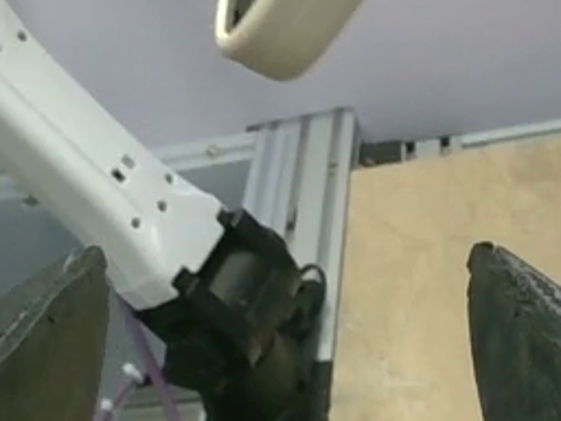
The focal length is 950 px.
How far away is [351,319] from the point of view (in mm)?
670

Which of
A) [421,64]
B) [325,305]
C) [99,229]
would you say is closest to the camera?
[99,229]

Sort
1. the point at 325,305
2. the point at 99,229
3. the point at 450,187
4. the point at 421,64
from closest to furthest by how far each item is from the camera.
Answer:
the point at 99,229, the point at 325,305, the point at 450,187, the point at 421,64

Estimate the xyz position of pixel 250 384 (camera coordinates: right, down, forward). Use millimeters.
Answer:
(-18, 103, 576)

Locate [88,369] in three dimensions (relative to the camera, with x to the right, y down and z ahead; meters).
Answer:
(-0.027, 0.022, 0.137)

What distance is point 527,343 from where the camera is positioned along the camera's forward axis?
0.112m

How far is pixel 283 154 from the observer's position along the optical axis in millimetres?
819

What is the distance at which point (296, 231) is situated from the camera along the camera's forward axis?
746mm

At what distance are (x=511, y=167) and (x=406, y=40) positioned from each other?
137mm

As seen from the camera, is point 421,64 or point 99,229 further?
point 421,64

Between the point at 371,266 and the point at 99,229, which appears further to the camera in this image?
the point at 371,266

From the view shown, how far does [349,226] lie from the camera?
2.421 ft

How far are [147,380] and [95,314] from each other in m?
0.550

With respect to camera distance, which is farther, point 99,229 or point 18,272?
point 18,272

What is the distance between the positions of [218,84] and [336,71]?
0.349 ft

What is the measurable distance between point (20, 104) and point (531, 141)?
42.2cm

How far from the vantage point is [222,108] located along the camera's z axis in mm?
851

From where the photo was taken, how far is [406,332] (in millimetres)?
646

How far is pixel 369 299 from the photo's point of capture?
2.227ft

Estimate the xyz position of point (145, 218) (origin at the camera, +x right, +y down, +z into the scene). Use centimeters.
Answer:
(-7.2, 0.4, 51.0)

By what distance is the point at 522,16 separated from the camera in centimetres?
74.2

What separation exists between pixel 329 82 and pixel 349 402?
11.90 inches

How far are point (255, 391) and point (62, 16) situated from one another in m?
0.389
